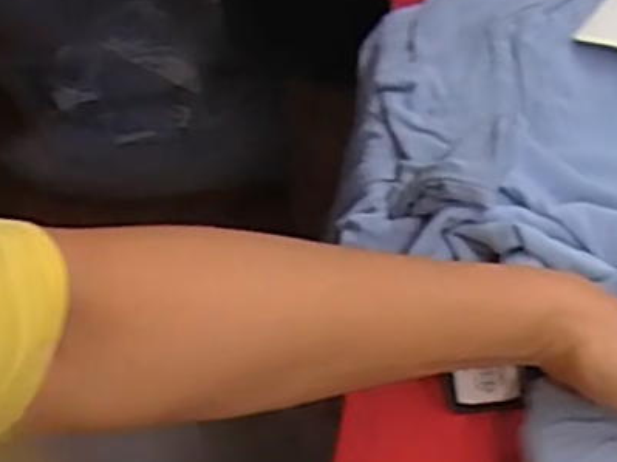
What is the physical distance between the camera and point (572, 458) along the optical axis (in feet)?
1.266

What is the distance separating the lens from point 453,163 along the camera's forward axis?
465 millimetres

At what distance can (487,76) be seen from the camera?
0.572 metres

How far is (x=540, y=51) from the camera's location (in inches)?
22.41

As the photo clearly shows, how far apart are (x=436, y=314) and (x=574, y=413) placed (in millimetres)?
89

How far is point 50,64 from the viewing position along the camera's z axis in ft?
4.921

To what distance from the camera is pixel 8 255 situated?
12.67 inches

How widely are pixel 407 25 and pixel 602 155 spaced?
0.203m

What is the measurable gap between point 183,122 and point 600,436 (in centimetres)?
120.4

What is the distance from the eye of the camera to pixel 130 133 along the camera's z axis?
1546 mm

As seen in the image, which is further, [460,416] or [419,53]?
[419,53]

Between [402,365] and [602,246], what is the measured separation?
0.158 meters

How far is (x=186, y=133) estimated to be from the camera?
1.513 m

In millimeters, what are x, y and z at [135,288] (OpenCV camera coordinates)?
(-63, 21, 341)

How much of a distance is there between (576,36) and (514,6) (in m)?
0.060

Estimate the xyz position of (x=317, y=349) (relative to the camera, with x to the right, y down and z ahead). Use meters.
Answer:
(0.004, 0.047, 0.359)

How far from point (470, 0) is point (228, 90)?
1.014 metres

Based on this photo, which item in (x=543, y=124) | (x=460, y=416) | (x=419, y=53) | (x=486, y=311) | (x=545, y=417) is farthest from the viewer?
(x=419, y=53)

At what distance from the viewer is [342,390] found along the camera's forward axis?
38.1 cm

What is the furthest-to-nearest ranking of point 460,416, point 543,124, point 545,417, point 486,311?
point 543,124
point 460,416
point 545,417
point 486,311

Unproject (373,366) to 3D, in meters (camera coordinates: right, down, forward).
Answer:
(0.027, 0.056, 0.374)
